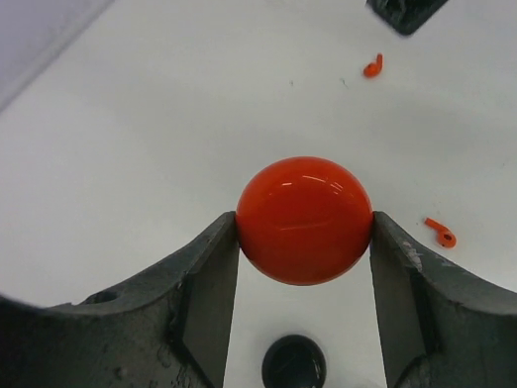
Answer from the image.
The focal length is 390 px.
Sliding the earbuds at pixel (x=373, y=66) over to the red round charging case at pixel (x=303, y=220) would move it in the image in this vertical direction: down.
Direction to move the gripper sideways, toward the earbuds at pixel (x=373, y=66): right.
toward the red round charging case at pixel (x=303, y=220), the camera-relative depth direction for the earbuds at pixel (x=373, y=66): closer
